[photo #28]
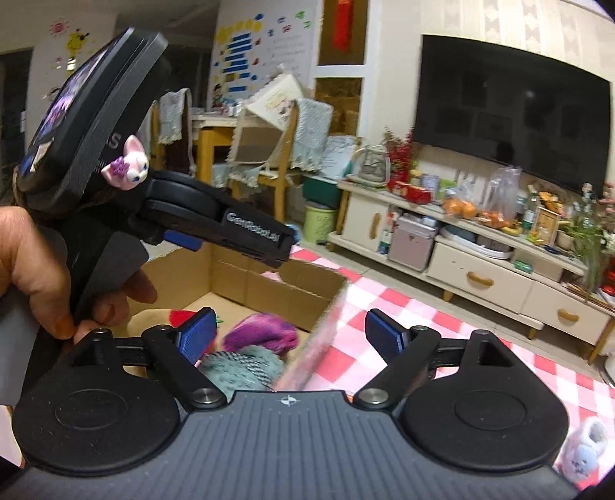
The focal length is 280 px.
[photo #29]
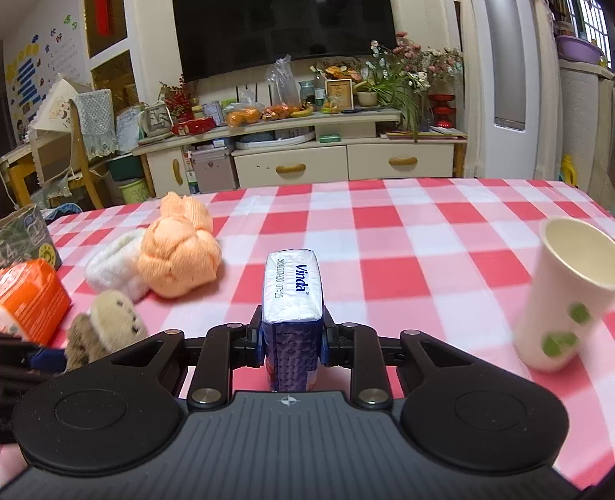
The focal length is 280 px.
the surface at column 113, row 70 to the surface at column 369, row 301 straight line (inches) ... 83
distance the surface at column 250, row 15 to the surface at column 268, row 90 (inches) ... 18
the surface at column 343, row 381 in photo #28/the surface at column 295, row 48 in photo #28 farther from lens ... surface at column 295, row 48 in photo #28
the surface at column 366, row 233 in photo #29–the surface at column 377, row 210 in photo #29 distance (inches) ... 2
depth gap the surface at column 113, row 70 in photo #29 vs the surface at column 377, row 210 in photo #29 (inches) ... 42
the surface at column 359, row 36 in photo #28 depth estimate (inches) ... 59
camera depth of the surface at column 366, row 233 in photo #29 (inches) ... 11
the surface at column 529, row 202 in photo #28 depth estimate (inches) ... 40
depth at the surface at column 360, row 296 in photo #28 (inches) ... 19
